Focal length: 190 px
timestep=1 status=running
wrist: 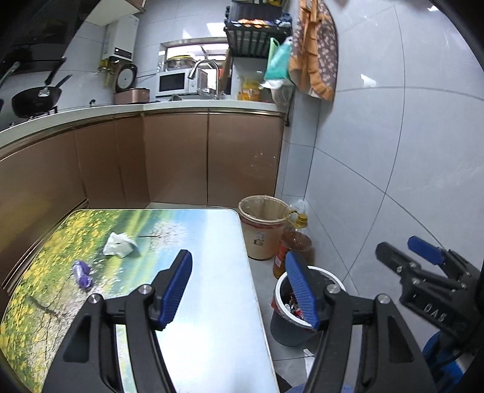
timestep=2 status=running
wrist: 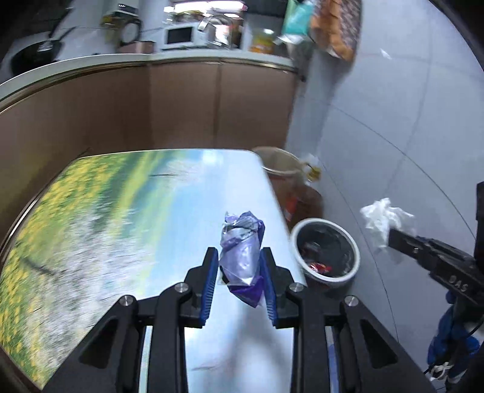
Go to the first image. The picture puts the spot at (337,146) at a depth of 66.7 cm.
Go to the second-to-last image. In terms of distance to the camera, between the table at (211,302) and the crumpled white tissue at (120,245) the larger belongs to the crumpled white tissue.
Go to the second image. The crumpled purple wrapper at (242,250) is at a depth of 11.5 cm.
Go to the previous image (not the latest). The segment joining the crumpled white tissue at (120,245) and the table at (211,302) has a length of 23.0 cm.
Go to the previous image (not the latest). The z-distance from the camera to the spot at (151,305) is 6.6 cm.
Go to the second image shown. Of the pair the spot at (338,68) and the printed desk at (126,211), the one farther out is the spot at (338,68).
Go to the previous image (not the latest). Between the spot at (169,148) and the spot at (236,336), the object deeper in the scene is the spot at (169,148).
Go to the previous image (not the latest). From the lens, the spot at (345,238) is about 58.9 cm away.
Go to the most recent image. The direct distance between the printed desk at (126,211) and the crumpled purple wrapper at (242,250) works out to 26.6 cm.
